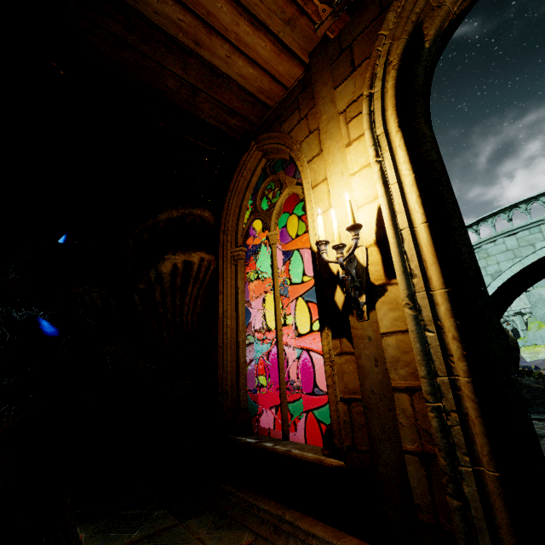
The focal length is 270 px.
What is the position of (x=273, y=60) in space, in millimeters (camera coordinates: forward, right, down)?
(3555, 17, -2760)

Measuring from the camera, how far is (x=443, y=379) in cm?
171

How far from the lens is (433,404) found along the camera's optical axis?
65.8 inches

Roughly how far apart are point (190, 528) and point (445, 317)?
308cm

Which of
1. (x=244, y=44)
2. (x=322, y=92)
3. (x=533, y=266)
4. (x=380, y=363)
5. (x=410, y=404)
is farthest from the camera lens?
(x=533, y=266)

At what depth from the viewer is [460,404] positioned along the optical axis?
165 cm

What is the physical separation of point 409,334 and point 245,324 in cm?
268

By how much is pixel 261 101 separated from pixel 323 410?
18.2ft

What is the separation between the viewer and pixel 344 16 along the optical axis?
2980 millimetres

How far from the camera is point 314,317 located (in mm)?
7188

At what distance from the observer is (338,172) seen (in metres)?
2.73

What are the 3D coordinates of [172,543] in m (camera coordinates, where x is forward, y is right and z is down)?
(2.47, -0.91, 2.46)

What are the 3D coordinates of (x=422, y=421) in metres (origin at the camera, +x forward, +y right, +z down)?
(1.76, 0.97, 0.97)

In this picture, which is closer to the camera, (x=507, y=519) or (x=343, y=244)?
(x=507, y=519)

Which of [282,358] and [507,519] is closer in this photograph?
[507,519]

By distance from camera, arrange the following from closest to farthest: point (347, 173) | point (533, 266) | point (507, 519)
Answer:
point (507, 519) → point (347, 173) → point (533, 266)

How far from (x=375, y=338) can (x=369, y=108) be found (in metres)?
2.04

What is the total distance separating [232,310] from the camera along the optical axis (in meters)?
4.28

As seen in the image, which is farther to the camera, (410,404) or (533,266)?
(533,266)

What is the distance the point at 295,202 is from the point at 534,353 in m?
41.1

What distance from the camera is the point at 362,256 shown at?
7.54ft

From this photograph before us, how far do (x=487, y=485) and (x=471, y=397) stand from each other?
1.49ft

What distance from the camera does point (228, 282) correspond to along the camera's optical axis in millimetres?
4375
